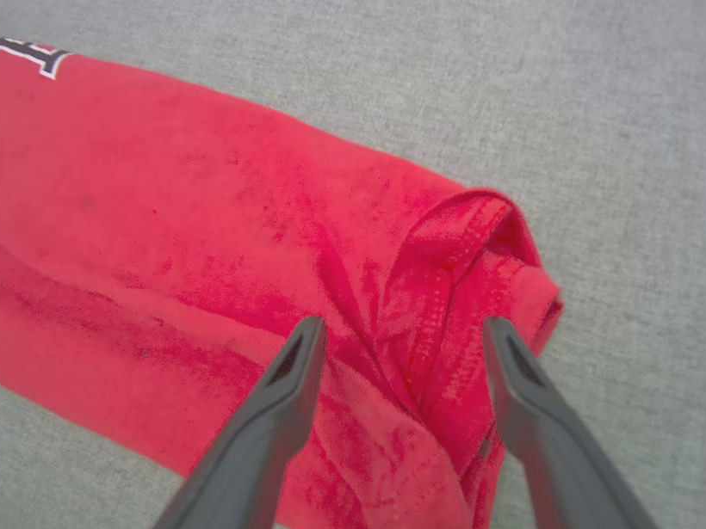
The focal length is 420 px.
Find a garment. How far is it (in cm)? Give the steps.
Location: (111, 222)
Edge pixels: (109, 438), (234, 97)
Size in pixels = sqrt((234 - 109)^2 + (438 - 97)^2) = 363 px
Physical size: about 13.4 cm
Distance = focal length * physical size / size in pixels = 420 * 13.4 / 363 = 15.5 cm
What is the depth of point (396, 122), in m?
0.167
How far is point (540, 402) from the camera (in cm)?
7.8
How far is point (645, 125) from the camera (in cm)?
15.7
